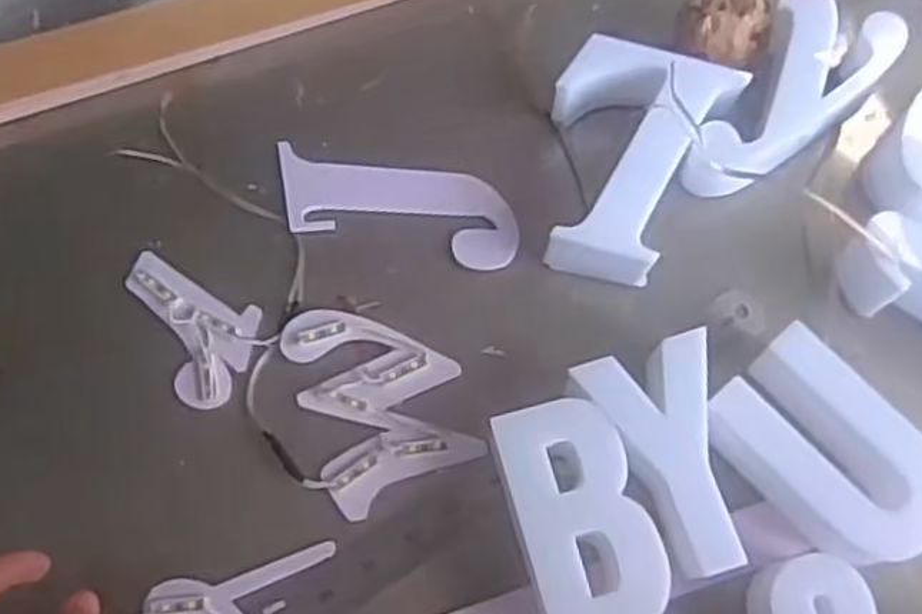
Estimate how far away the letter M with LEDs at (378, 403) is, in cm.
48.7
